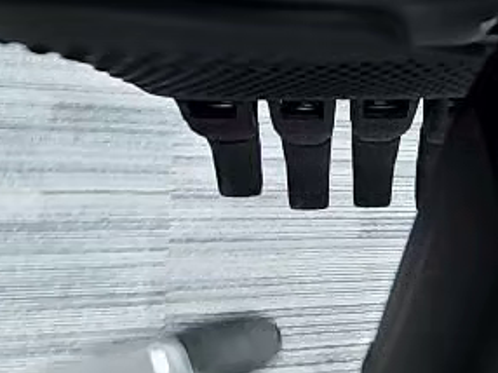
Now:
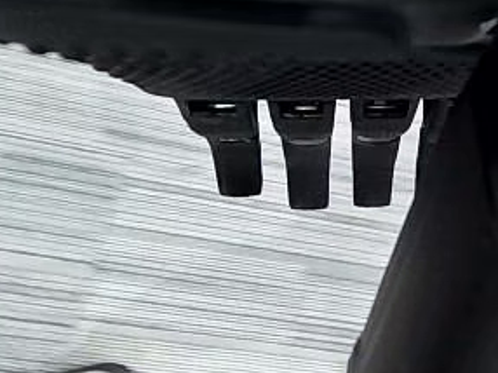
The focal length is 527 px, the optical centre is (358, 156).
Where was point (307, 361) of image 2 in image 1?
[385, 246]
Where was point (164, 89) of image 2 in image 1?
on the gripper
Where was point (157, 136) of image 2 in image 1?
hidden
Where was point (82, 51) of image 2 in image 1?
on the gripper
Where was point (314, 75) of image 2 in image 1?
on the gripper
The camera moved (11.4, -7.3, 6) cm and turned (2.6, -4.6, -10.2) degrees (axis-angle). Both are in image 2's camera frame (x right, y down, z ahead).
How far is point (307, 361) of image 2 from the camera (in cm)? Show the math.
In image 1: (385, 246)
Lens distortion: small
Without the rotation = (385, 246) rotated by (-2.6, 4.6, 10.2) degrees = (409, 279)
Disparity in x = 409 - 307 = 102 px
Pixels from centre = 409 - 358 = 51 px
Depth = (focal length * move right - pixels from centre * move ahead) / disparity = (527 * 11.4 - 51 * 6) / 102 = (6007.8 - 306) / 102 = 5701.8 / 102 = 55.9 cm
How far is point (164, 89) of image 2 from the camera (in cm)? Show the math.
In image 1: it moves with the camera, so can't triangulate
Estimated depth ≈ 9.2 cm
